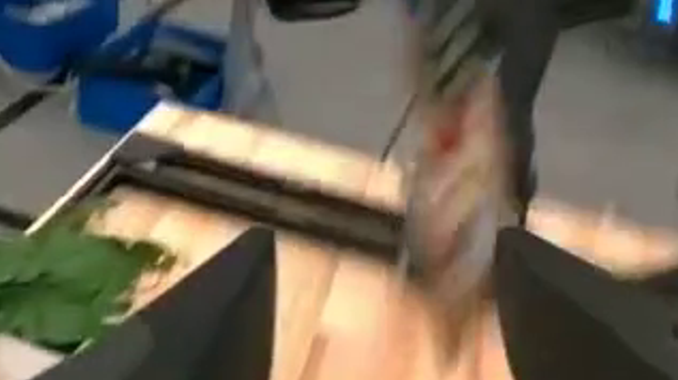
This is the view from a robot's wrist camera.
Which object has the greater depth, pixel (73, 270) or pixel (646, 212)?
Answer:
Pixel (646, 212).
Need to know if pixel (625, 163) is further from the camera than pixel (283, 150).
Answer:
Yes.
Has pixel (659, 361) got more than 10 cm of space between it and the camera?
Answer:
No.
